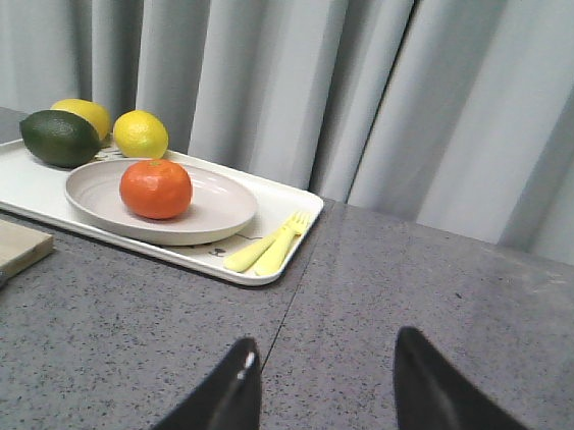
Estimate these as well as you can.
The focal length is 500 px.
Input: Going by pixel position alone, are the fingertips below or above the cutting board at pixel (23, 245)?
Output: Below
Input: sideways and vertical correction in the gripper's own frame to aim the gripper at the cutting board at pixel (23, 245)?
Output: 25.4 cm to the left; 8.7 cm down
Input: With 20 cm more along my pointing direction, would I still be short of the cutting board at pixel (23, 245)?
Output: Yes
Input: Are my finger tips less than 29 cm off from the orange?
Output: No
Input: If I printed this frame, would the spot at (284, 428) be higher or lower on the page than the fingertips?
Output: Lower
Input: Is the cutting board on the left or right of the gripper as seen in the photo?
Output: Left
